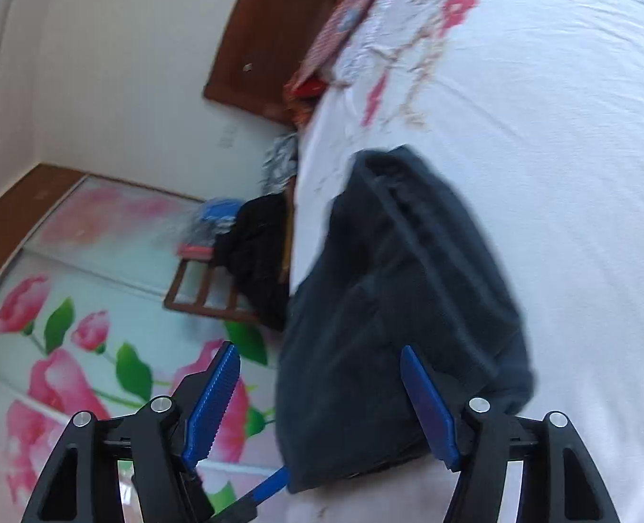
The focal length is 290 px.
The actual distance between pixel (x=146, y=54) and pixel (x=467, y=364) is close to 209.2 cm.
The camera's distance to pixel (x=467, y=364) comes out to 9.4 cm.
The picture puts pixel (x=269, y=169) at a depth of 162.2 cm.
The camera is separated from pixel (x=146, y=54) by 123.1 cm.
